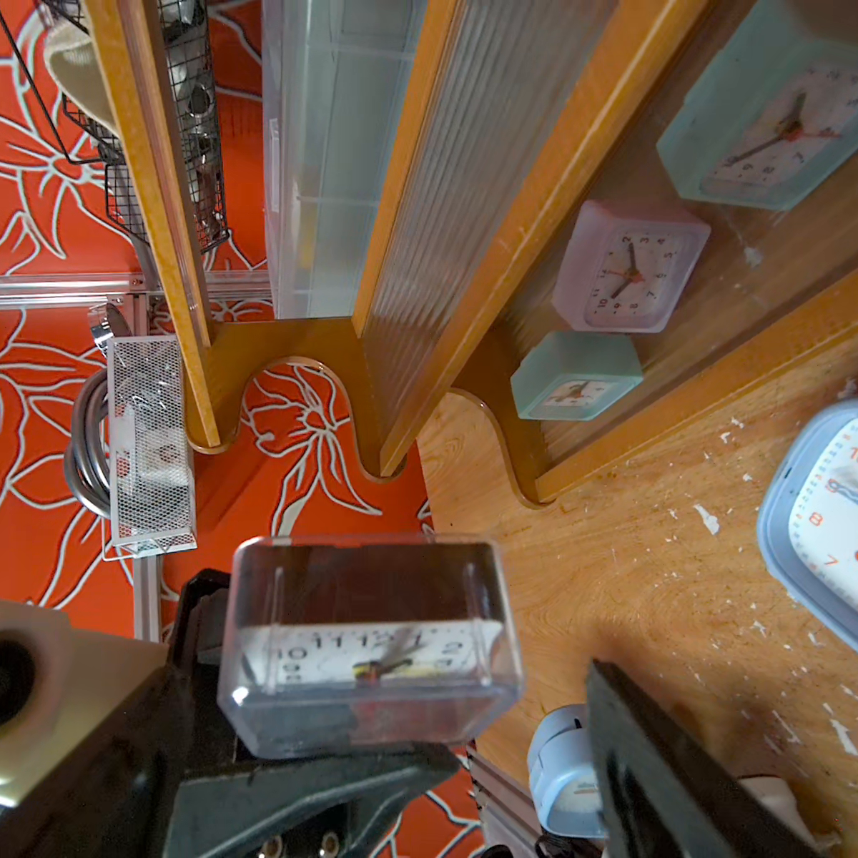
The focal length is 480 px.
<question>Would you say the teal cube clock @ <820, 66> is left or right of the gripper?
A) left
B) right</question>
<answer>B</answer>
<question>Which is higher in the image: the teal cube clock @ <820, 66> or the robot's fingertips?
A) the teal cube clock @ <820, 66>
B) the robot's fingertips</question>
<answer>A</answer>
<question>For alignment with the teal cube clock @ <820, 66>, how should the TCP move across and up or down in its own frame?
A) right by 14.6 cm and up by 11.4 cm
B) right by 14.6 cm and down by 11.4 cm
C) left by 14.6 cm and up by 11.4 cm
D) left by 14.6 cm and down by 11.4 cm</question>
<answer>A</answer>
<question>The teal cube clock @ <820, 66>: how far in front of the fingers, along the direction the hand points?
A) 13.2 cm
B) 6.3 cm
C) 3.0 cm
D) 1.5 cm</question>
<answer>A</answer>
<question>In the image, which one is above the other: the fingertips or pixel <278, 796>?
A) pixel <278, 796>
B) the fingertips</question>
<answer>B</answer>
